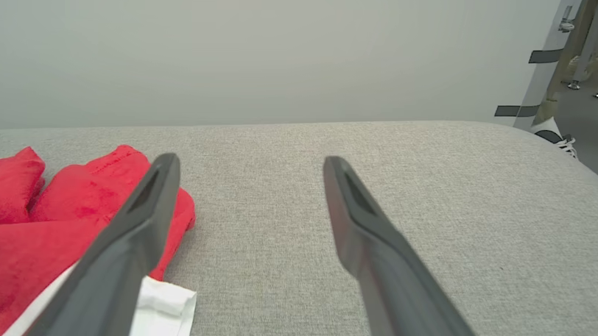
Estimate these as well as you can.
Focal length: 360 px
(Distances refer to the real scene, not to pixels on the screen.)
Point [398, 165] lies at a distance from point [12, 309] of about 32.2 centimetres.
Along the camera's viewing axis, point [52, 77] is 56.9 centimetres out.
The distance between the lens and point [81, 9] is 49.9 centimetres.
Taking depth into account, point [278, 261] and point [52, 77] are 57.2 centimetres apart.
